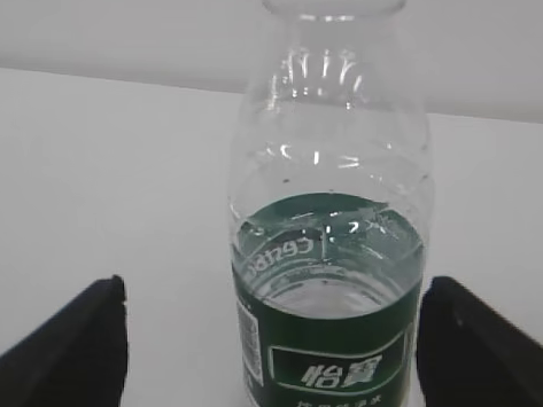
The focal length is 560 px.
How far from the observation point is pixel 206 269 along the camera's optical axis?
0.950 feet

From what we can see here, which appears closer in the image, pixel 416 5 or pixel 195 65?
pixel 416 5

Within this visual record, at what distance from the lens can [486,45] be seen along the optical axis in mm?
400

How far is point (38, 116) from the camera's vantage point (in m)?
0.442

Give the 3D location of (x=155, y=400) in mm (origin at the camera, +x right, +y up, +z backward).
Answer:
(-46, -78, -229)

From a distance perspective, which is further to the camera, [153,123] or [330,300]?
[153,123]

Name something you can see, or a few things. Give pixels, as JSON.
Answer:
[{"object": "Yibao mineral water", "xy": [331, 261]}]

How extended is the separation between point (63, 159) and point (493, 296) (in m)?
0.283

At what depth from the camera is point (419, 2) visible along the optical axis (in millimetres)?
395

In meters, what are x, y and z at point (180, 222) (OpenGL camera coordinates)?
(-0.052, -0.011, -0.323)

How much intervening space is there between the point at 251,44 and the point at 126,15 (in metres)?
0.113

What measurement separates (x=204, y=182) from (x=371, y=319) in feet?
0.706

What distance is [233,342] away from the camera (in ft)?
0.822

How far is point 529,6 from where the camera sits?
0.375 m

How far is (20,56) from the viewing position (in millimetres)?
543

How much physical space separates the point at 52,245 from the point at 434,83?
0.970 feet

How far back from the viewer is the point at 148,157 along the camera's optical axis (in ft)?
1.260

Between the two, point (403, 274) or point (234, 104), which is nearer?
point (403, 274)
